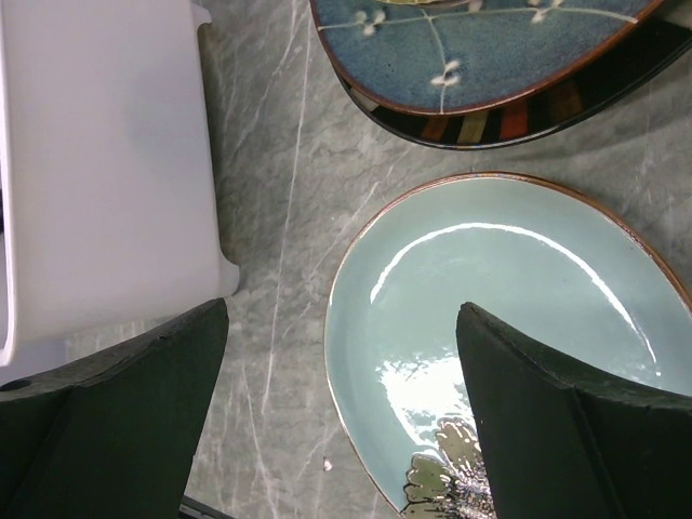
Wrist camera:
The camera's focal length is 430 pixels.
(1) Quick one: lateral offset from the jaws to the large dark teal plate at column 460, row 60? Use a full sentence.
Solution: I need to move sideways to line up with the large dark teal plate at column 460, row 60, and the move is 0.054 meters right.
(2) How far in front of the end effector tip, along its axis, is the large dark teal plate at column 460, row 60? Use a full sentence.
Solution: The gripper's remaining advance to be level with the large dark teal plate at column 460, row 60 is 0.116 meters.
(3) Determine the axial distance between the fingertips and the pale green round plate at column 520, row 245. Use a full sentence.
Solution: In the pointing direction, the distance still to close between the jaws and the pale green round plate at column 520, row 245 is 0.060 meters.
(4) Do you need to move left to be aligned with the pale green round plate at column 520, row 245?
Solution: No
